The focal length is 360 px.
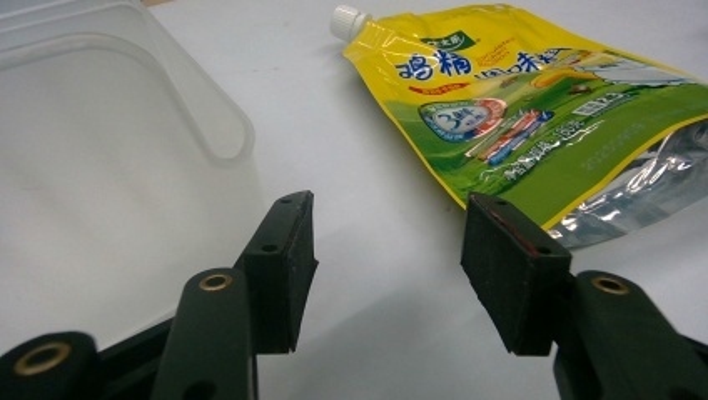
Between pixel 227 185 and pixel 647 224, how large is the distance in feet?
0.566

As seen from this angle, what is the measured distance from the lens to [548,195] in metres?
0.116

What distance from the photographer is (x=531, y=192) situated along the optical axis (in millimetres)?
119

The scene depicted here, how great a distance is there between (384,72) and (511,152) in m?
0.096

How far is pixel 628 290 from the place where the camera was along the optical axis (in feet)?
0.209

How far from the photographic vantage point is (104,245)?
149 mm

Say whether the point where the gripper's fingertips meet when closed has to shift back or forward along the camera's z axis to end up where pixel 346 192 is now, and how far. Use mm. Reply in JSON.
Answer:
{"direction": "forward", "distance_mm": 47}

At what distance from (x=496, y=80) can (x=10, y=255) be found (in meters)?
0.235

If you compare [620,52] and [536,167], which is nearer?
[536,167]

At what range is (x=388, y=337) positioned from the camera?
0.383 feet

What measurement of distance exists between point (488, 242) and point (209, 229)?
0.378 feet

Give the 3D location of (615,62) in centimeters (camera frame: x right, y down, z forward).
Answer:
(11.6, -6.2, 16.0)

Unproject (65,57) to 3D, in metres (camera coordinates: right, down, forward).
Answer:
(-0.168, -0.084, 0.210)

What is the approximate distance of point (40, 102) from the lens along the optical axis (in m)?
0.198

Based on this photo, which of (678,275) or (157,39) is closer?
(678,275)

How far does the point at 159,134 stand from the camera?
19.7 centimetres

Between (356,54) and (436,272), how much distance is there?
5.38 inches

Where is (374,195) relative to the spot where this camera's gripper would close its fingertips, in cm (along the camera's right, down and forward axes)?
(-0.1, -0.9, 4.4)

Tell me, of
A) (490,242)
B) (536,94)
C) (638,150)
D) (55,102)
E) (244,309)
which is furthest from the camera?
(55,102)

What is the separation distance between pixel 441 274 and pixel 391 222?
0.097 ft

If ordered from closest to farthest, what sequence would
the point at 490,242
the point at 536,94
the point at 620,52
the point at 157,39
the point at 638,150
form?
1. the point at 490,242
2. the point at 638,150
3. the point at 536,94
4. the point at 620,52
5. the point at 157,39

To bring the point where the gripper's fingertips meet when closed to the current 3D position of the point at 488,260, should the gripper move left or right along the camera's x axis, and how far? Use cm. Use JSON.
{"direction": "right", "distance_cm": 2.2}

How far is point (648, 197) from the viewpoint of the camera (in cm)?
13.2

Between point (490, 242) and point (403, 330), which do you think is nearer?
point (490, 242)

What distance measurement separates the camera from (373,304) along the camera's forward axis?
0.410 ft

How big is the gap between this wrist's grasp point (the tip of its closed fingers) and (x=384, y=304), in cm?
3.0

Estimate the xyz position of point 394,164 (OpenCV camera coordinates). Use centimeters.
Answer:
(1.9, -1.7, 17.0)
